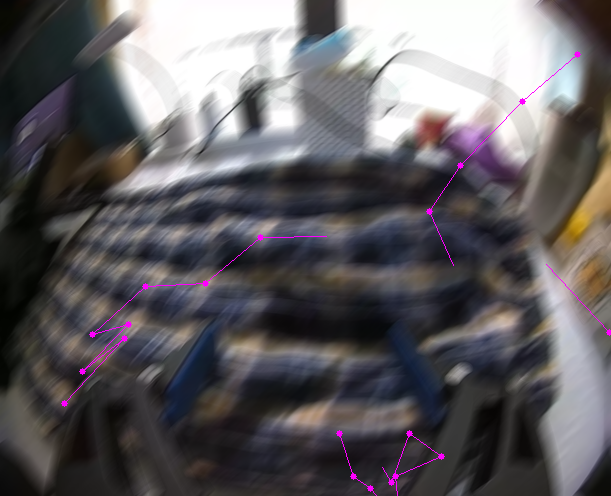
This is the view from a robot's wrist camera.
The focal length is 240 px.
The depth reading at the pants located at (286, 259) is 13.7cm.
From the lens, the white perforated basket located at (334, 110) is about 24.4cm away.
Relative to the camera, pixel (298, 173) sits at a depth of 17.5cm.
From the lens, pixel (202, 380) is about 8.7cm away.
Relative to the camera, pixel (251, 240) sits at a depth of 15.1cm.
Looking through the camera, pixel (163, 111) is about 126.4cm away.
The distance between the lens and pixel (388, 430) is 7.4cm.
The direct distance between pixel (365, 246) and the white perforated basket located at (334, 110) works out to 21.0cm.
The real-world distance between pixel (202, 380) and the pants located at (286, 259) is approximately 8.1cm.
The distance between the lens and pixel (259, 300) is 13.0cm.
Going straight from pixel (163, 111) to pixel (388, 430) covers 199.6cm.
